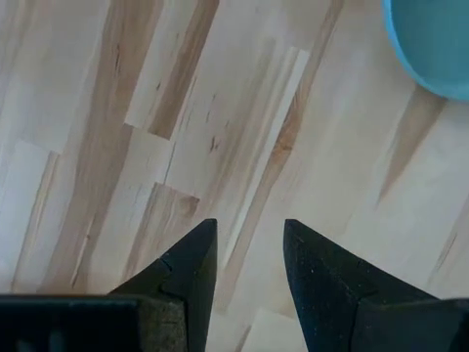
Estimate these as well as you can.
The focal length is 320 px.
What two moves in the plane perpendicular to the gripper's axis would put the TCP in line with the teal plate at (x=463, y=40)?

7.4 inches right; 2.9 inches up

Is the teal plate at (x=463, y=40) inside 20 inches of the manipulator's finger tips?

yes

